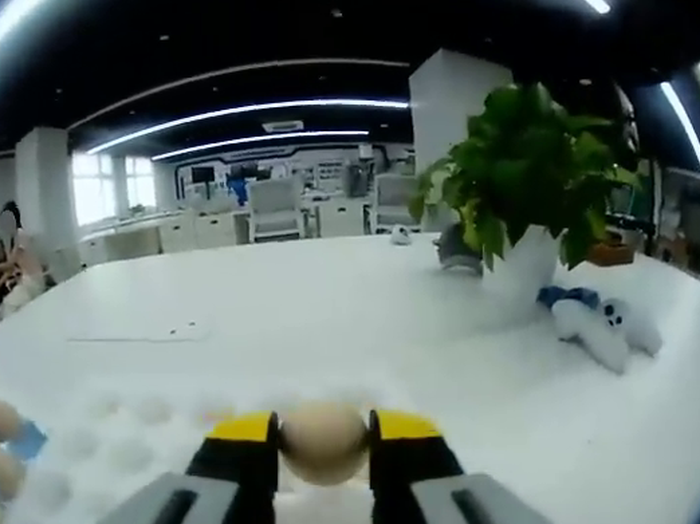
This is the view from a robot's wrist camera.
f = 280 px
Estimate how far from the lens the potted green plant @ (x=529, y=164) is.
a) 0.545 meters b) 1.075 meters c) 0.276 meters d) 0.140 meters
c) 0.276 meters

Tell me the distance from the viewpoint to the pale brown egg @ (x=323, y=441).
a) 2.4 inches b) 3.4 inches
b) 3.4 inches

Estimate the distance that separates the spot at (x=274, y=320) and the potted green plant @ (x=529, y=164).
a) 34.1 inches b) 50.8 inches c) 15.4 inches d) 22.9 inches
c) 15.4 inches

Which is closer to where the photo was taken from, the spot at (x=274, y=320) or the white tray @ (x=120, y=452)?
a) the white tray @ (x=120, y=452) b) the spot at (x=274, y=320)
a) the white tray @ (x=120, y=452)

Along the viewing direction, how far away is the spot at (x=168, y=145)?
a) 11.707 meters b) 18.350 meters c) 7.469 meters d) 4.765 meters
d) 4.765 meters

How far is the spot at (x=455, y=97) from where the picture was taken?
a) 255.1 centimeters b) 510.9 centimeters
a) 255.1 centimeters

